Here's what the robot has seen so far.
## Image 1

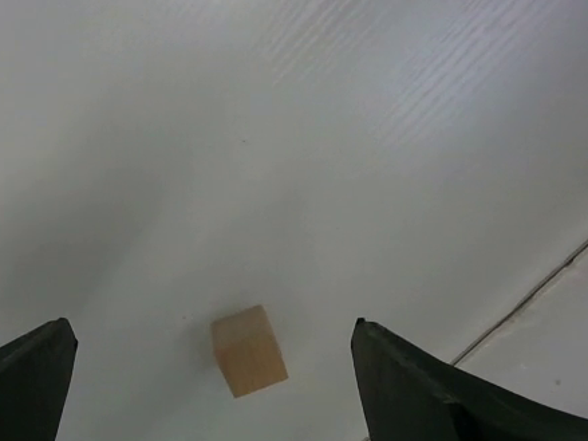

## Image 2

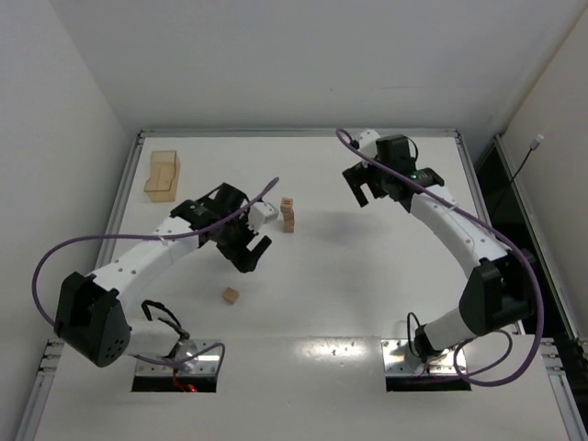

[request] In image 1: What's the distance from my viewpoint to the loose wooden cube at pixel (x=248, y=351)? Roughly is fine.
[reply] Estimated at 25 centimeters.
